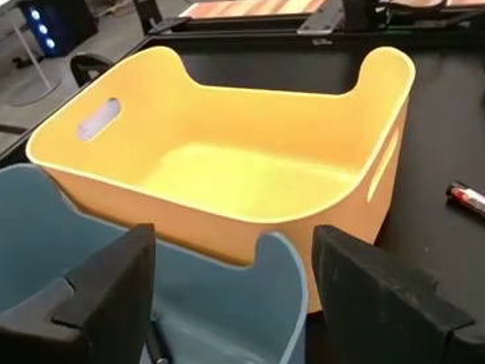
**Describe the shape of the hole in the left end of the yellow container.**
It is an elongated oval slot with rounded ends.

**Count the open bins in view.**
There are two open bins.

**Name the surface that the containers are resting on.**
A black tabletop

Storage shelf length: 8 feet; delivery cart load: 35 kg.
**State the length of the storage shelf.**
The storage shelf is 8 feet long.

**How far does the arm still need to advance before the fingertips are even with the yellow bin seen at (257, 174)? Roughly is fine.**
30 centimeters

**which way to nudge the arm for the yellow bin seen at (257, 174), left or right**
Right

